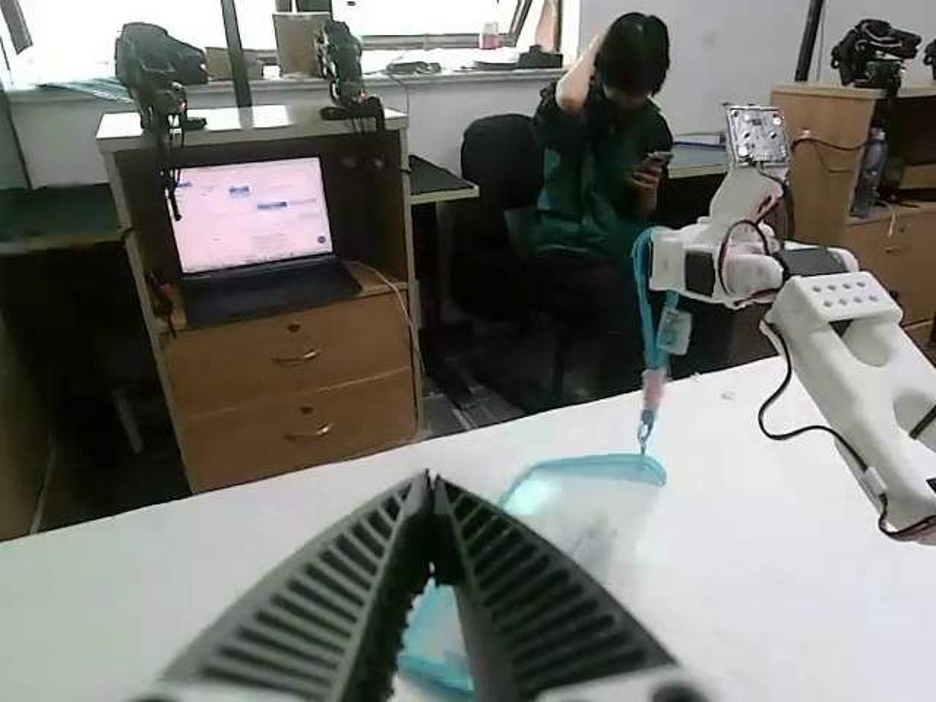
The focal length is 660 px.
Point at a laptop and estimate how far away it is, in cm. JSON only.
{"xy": [252, 220], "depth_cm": 158.6}
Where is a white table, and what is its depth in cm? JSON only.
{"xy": [192, 572], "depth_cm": 54.4}
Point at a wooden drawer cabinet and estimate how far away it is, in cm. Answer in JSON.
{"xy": [294, 402], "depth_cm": 154.1}
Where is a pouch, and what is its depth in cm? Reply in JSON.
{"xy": [593, 512], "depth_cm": 58.7}
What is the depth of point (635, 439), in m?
0.695
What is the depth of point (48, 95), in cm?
205.3
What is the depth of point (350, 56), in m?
1.299
